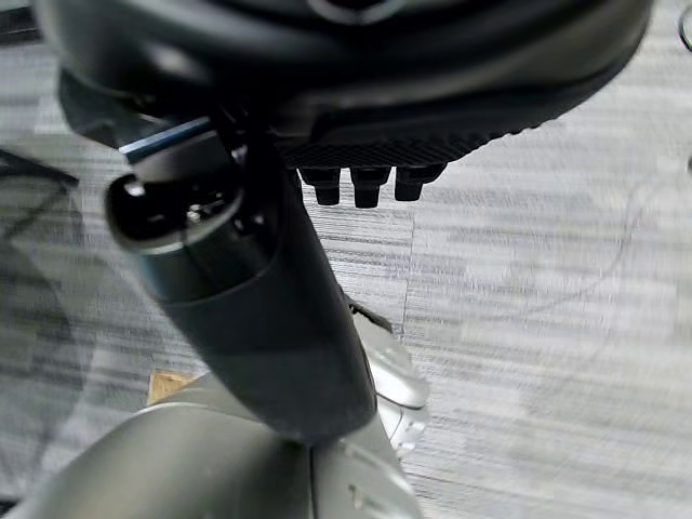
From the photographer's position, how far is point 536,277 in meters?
0.577

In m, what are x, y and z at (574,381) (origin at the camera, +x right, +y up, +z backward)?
(0.390, -0.189, -0.554)

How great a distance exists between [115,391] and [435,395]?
0.653 metres

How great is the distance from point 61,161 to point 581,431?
124.0 cm

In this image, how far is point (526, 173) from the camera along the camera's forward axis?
59.9 cm

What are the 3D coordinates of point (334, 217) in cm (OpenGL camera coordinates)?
(-2.1, 10.5, -65.6)

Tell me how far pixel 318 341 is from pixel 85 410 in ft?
2.862

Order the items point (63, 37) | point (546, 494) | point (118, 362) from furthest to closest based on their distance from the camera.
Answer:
point (118, 362)
point (546, 494)
point (63, 37)

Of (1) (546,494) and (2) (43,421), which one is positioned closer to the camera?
(1) (546,494)

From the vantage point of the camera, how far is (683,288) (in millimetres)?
538

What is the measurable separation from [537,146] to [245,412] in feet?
2.260

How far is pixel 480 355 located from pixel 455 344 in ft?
0.149

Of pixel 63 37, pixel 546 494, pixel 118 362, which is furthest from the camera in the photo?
pixel 118 362

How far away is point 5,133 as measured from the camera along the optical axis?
0.840 m

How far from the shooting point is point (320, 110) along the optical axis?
52 mm

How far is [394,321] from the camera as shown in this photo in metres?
0.609

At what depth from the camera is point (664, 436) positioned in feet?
1.719

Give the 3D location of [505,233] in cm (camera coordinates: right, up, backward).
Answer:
(29.2, 6.7, -59.4)

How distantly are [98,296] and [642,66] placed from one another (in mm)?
1178

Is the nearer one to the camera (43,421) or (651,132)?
(651,132)

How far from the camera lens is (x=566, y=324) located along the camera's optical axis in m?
0.562

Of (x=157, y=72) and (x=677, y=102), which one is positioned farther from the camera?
(x=677, y=102)

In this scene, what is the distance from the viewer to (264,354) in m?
0.065
